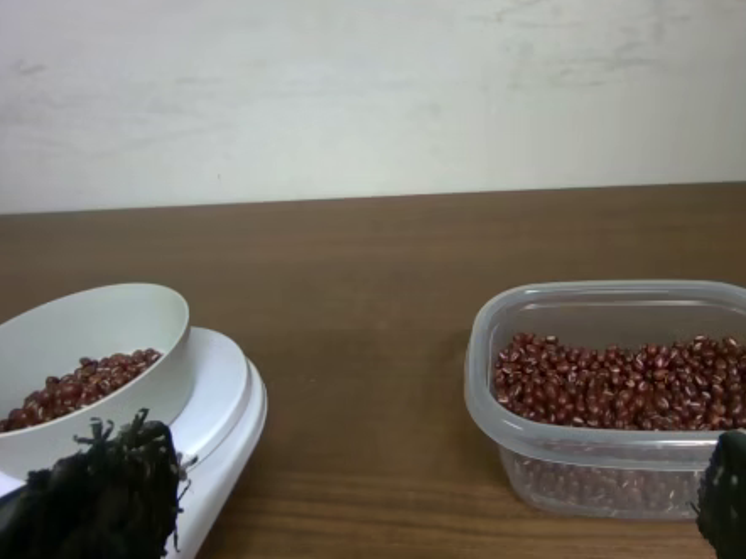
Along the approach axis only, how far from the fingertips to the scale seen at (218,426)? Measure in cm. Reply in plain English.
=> 15.4 centimeters from the fingertips.
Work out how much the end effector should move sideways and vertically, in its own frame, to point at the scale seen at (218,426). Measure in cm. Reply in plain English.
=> You'd move 12.3 centimeters to the left and 13.3 centimeters down.
